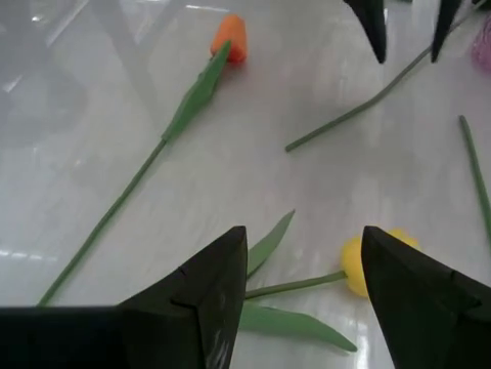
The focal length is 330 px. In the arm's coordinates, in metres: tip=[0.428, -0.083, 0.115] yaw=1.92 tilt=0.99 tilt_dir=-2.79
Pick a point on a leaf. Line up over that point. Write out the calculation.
Leaf: at (268, 321)
Where the gripper would land: (291, 324)
Error right in the picture: about -0.014 m
Error up in the picture: about 0.002 m
Picture right, in the arm's axes = (cos(yaw), sin(yaw)) = (cos(1.92), sin(1.92)) = (-0.342, 0.940)
Picture up, in the arm's axes = (-sin(yaw), cos(yaw)) = (-0.940, -0.342)
Move = error right * picture right + error up * picture up = -0.014 * (-0.342, 0.940) + 0.002 * (-0.940, -0.342) = (0.003, -0.014) m
Target = tip + move = (0.428, -0.083) + (0.003, -0.014) = (0.431, -0.097) m
Distance to move = sqrt(0.003^2 + (-0.014)^2) = 0.014 m
Lined up before moving (within 0.02 m)? 0.014 < 0.02, so yes
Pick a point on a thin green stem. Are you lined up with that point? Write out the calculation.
Thin green stem: at (89, 242)
Where the gripper would land: (291, 324)
Error right in the picture: about -0.141 m
Error up in the picture: about 0.054 m
Picture right, in the arm's axes = (cos(yaw), sin(yaw)) = (cos(1.92), sin(1.92)) = (-0.342, 0.940)
Picture up, in the arm's axes = (-sin(yaw), cos(yaw)) = (-0.940, -0.342)
Move = error right * picture right + error up * picture up = -0.141 * (-0.342, 0.940) + 0.054 * (-0.940, -0.342) = (-0.003, -0.151) m
Target = tip + move = (0.428, -0.083) + (-0.003, -0.151) = (0.425, -0.234) m
Distance to move = sqrt((-0.003)^2 + (-0.151)^2) = 0.151 m
Lined up (within 0.02 m)? 0.151 >= 0.02, so no
